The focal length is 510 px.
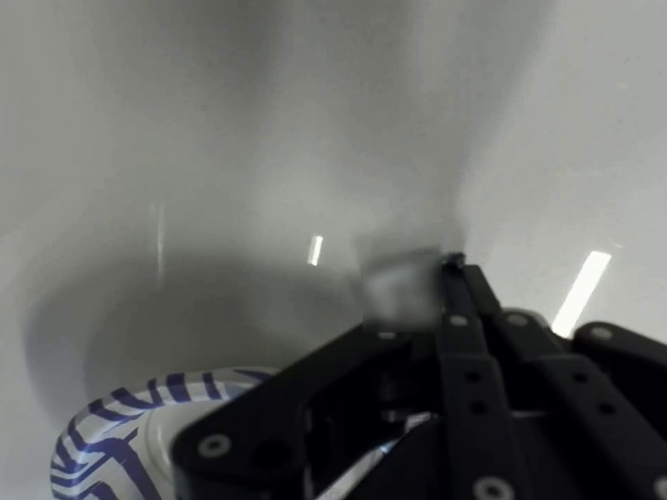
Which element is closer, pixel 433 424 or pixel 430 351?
pixel 433 424

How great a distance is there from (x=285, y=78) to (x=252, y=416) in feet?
0.314

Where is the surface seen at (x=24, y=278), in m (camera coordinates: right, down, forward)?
(-0.110, 0.010, 0.189)

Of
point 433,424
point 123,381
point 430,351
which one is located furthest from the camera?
point 123,381

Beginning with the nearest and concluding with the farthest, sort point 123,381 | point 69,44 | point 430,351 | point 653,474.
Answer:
point 653,474 < point 430,351 < point 69,44 < point 123,381

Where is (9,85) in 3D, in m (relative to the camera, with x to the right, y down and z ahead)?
(-0.093, -0.048, 0.154)

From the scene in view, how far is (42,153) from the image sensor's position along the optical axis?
0.538 feet

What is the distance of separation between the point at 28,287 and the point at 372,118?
0.138m

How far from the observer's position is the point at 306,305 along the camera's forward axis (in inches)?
7.39

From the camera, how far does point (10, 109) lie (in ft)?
0.516

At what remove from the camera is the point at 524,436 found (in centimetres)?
8.7

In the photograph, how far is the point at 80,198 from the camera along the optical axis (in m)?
0.171

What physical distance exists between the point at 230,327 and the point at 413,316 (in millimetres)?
69

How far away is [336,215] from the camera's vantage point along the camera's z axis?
16.8 cm

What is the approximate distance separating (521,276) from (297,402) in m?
0.109

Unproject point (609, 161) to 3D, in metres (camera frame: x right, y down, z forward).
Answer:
(0.085, -0.027, 0.152)

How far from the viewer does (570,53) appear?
0.138 meters

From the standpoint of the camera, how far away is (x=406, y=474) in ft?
0.266

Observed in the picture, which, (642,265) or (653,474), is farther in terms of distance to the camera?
(642,265)

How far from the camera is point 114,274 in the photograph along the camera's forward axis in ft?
0.610

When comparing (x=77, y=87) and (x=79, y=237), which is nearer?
(x=77, y=87)

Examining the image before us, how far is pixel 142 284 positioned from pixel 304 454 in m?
0.119

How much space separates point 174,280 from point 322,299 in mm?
53
